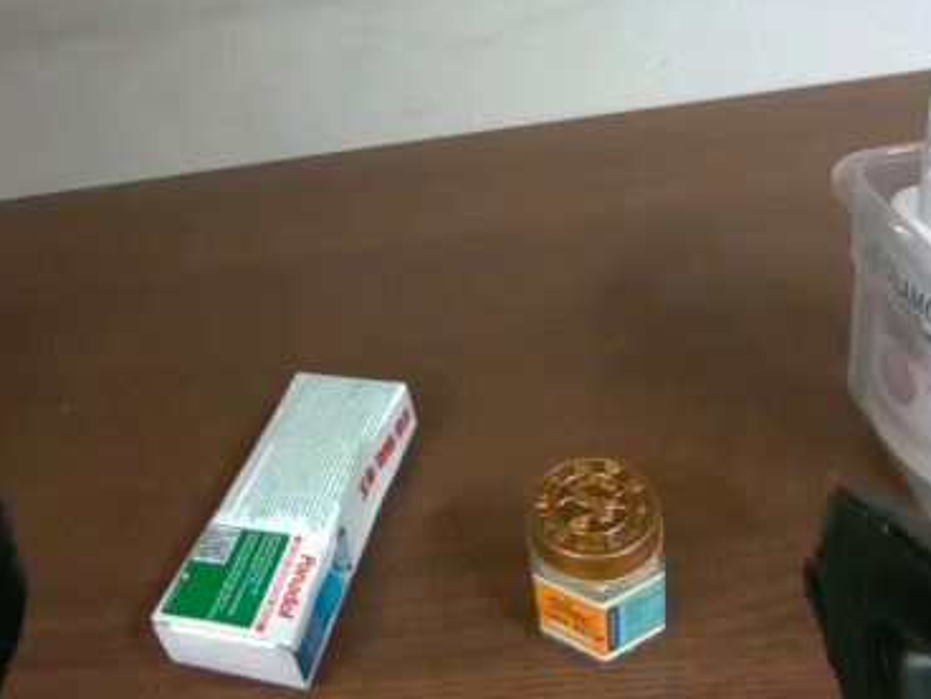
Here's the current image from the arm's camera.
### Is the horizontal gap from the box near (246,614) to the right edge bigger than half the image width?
yes

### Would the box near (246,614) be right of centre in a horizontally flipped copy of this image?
yes

